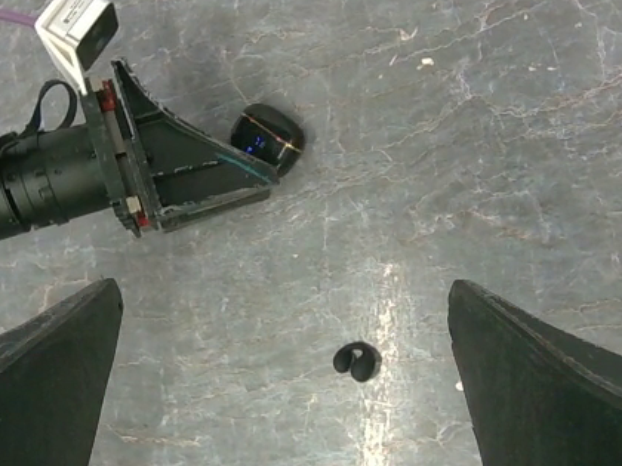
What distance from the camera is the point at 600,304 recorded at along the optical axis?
32.2cm

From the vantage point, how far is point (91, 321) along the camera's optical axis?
0.416 ft

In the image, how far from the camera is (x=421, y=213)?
1.207 feet

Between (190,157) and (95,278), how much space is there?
0.621 ft

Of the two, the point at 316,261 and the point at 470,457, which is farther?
the point at 316,261

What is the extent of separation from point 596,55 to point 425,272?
0.160 meters

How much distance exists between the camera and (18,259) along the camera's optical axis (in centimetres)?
52.5

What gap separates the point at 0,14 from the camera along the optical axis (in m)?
0.545

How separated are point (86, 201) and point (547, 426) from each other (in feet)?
0.974

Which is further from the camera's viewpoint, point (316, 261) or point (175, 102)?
point (175, 102)

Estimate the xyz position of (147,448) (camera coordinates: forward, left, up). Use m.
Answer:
(0.445, 0.126, -0.166)

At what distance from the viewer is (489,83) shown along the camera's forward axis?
35.5 centimetres

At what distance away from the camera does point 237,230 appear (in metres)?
0.425

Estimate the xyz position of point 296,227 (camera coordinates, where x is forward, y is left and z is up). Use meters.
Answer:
(0.404, 0.010, 0.004)

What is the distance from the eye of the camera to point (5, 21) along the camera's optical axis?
0.563 meters

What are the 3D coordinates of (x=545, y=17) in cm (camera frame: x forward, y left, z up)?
(34.4, -14.0, 12.9)

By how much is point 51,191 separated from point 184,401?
0.193 metres

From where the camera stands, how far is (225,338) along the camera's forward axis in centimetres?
42.2

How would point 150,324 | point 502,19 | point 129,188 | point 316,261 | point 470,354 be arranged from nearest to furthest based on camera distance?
point 470,354, point 129,188, point 502,19, point 316,261, point 150,324

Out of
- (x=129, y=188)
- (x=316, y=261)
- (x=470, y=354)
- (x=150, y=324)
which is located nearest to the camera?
(x=470, y=354)

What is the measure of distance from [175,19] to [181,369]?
28.0cm

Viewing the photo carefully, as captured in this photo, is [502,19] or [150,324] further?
[150,324]

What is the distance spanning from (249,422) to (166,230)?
147 mm
